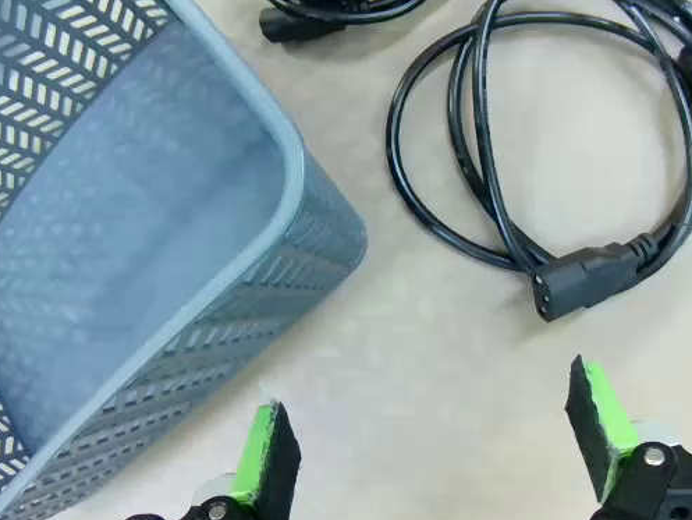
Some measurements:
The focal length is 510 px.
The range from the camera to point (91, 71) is 11.0 inches.
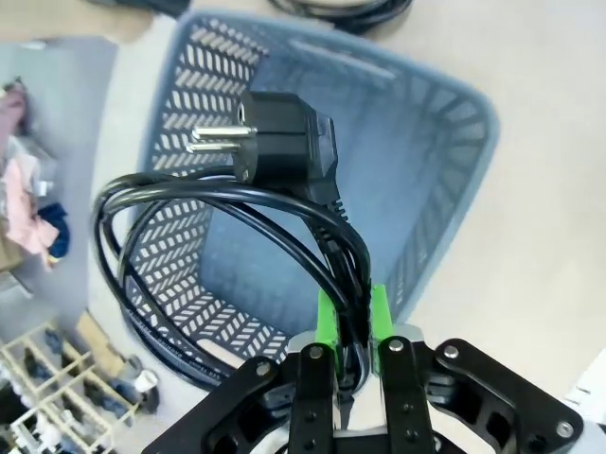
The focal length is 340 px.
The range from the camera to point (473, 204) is 11.5 inches.
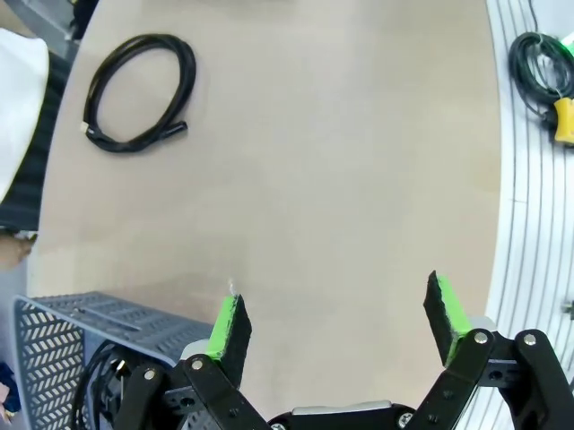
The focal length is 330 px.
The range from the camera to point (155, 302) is 13.9 inches.
